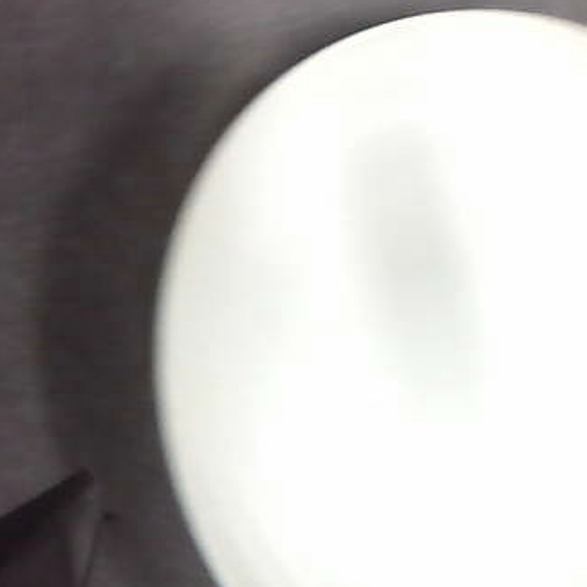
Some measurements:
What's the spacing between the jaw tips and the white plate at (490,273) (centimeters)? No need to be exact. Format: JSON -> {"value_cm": 13}
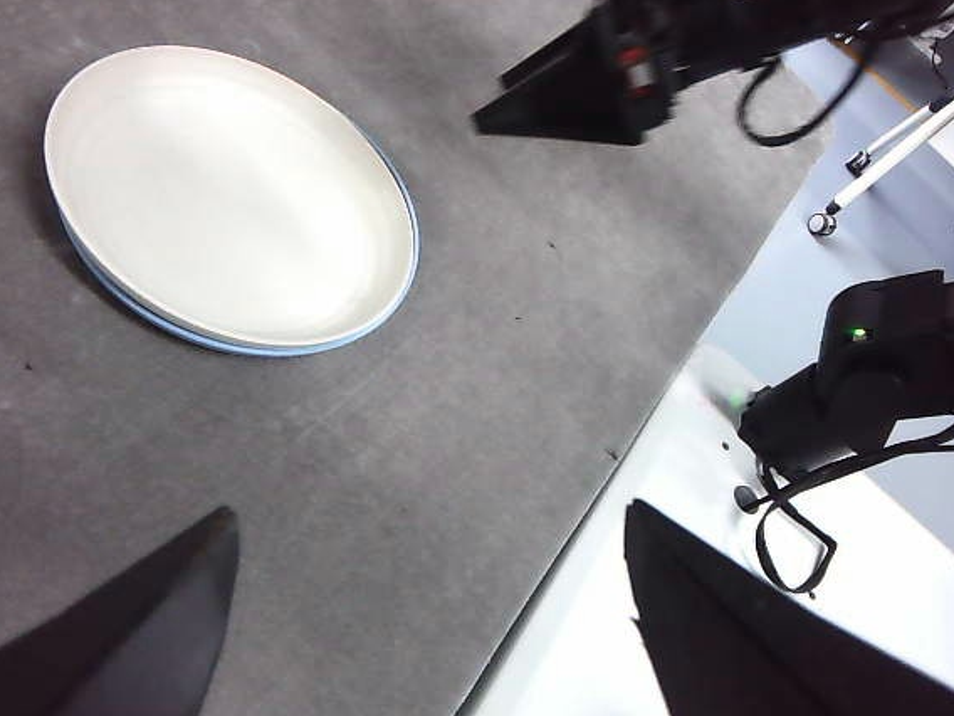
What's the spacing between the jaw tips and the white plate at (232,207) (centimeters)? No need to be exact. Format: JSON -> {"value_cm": 36}
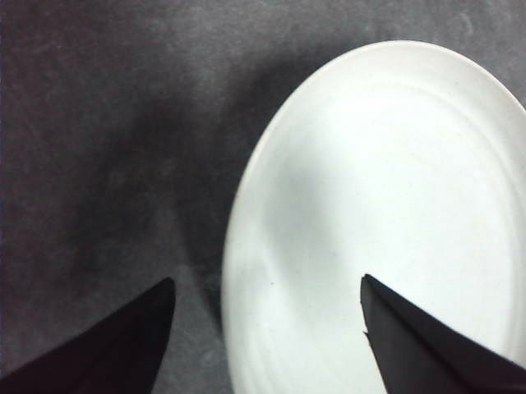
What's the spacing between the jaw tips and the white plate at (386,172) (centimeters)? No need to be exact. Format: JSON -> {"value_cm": 10}
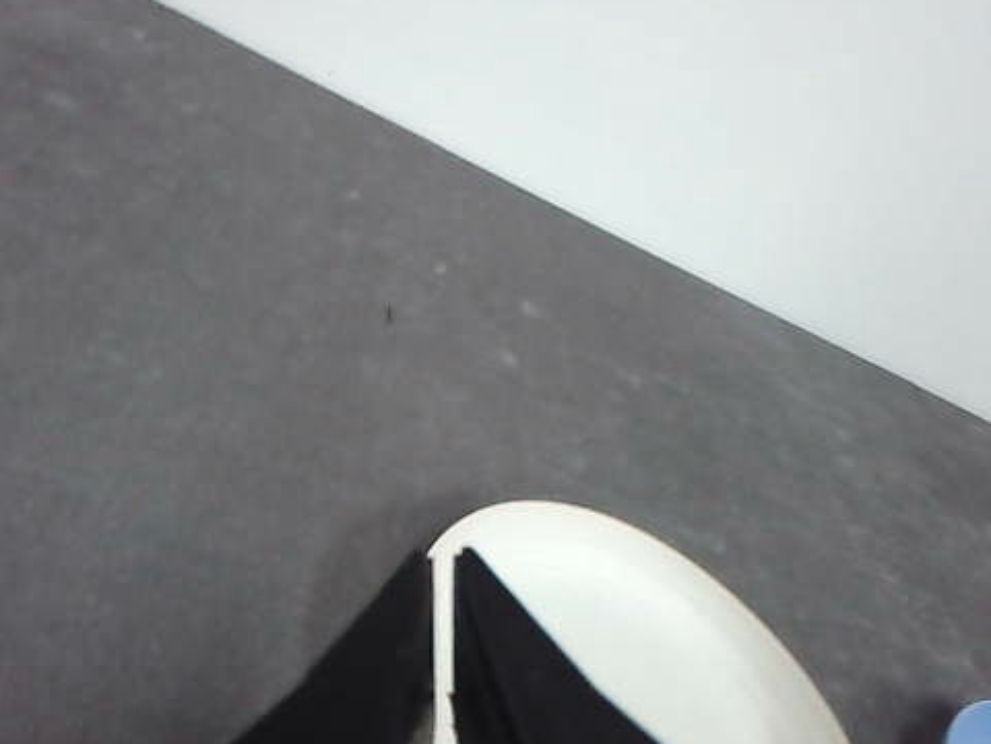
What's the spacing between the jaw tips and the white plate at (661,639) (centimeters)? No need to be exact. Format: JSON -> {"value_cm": 31}
